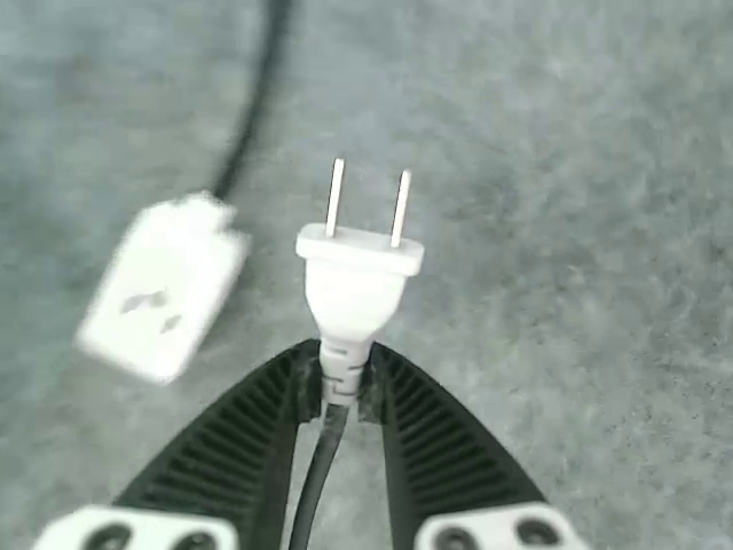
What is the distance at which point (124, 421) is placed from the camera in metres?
0.180

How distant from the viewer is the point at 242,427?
0.318ft

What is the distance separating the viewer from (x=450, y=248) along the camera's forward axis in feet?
0.541

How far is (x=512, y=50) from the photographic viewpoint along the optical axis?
5.79 inches

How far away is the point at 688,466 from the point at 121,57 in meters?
0.236

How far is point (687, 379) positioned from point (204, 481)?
170 millimetres

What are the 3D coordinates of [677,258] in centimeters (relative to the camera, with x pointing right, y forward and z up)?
(9.8, 16.9, 0.6)

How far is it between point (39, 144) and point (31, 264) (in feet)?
0.123

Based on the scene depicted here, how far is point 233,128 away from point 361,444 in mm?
115

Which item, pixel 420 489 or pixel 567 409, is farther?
pixel 567 409

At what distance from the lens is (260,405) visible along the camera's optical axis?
4.11 inches

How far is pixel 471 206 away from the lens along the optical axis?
0.161m

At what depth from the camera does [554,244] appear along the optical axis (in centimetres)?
16.6

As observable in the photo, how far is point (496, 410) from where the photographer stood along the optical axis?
18.3cm

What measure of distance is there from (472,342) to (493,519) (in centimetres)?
10.1

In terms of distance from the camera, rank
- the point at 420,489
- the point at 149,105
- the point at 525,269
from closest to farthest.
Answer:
the point at 420,489 < the point at 149,105 < the point at 525,269

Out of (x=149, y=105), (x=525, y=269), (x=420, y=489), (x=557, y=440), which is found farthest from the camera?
(x=557, y=440)

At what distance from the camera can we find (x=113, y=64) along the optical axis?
14.4 cm

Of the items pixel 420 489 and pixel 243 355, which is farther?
pixel 243 355

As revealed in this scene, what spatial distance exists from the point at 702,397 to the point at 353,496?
13.2 centimetres

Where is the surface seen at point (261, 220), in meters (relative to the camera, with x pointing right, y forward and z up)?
(-0.036, 0.159, 0.017)

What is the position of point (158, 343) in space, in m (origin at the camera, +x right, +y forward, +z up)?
(-0.064, 0.150, -0.020)

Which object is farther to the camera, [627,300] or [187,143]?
[627,300]
